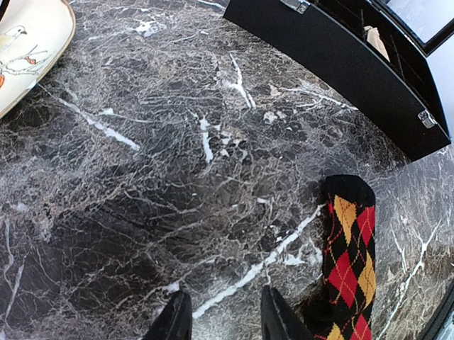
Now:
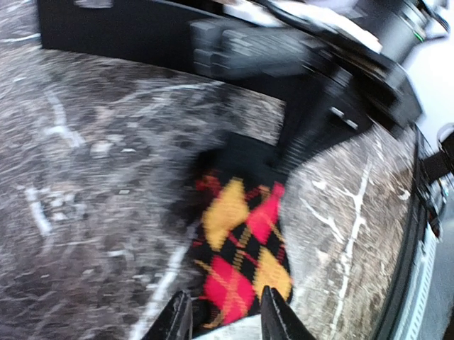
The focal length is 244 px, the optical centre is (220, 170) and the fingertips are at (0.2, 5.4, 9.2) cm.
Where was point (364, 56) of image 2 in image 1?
out of view
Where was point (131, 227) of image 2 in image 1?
[278, 185]
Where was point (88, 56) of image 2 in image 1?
[263, 42]
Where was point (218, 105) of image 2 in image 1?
[352, 125]
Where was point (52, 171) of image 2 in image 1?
[227, 115]
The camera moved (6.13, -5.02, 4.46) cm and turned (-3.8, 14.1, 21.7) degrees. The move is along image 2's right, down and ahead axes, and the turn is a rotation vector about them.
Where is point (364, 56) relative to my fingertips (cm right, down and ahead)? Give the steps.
In image 1: out of view, so can't triangulate
Depth by eye: about 10.5 cm
Right of the camera: about 7.7 cm
Down from the camera: about -6.1 cm
Offset = (right, down, depth) - fingertips = (7.7, -6.1, 10.5) - (0.2, 5.4, 9.2) = (7.5, -11.5, 1.3) cm
Is that point where the fingertips would close? no
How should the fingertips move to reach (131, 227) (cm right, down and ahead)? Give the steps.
In image 1: (278, 185)
Lens distortion: too large to triangulate
Depth by eye: about 16.3 cm
Right of the camera: about -6.4 cm
Down from the camera: about 4.0 cm
Offset = (right, down, depth) - fingertips = (-6.4, 4.0, 16.3) - (0.2, 5.4, 9.2) = (-6.6, -1.4, 7.1) cm
Is that point where the fingertips would close? no
